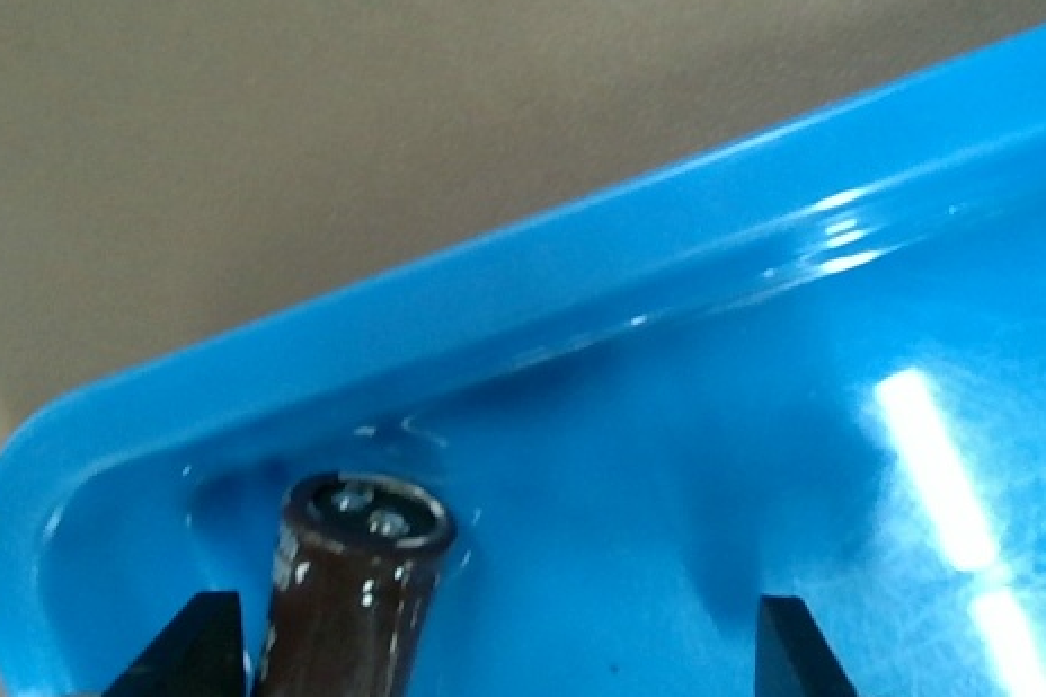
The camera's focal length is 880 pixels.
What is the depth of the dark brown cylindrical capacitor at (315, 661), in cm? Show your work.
True size ≈ 2.3 cm
Edge pixels: (265, 651), (407, 680)
Size in pixels = sqrt((407 - 265)^2 + (680 - 651)^2) = 145 px
Depth = focal length * true size / size in pixels = 880 * 2.3 / 145 = 14.0 cm
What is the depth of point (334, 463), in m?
0.16
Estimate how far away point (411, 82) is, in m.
0.15
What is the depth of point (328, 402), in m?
0.13
